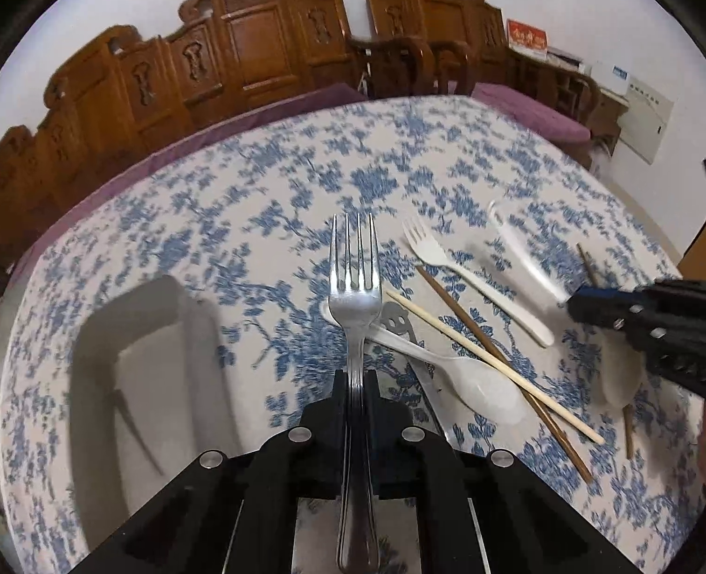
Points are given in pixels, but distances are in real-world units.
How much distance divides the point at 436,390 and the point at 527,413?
2.54 inches

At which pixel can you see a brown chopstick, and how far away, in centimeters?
[481,337], 17.9 centimeters

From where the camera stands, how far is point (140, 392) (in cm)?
17.1

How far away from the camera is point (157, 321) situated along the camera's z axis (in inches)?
7.65

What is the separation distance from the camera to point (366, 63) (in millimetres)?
774

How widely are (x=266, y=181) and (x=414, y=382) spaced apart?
282mm

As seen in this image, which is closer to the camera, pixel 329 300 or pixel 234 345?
pixel 329 300

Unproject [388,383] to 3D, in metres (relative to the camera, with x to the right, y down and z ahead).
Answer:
(0.022, 0.060, 0.170)

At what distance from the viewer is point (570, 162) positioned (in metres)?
0.334

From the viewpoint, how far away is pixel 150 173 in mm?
698

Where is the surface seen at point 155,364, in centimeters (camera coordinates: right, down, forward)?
(-16.0, 5.9, 18.5)

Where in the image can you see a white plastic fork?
(426, 247)

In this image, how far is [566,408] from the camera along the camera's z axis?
142 mm

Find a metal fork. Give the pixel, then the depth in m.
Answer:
[354,289], 0.150 m

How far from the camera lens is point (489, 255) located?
0.224 meters

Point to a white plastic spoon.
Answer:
(468,377)

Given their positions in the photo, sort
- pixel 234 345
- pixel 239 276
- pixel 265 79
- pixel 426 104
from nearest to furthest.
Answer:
pixel 234 345 → pixel 239 276 → pixel 426 104 → pixel 265 79

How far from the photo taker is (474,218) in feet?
0.831

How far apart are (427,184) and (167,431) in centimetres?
32.9

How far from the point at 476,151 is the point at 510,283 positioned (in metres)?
0.231

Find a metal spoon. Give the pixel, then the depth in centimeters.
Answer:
(398, 321), 19.4 centimeters

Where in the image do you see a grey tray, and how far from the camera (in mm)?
(142, 363), 186 mm

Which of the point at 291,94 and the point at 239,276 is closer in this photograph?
the point at 239,276
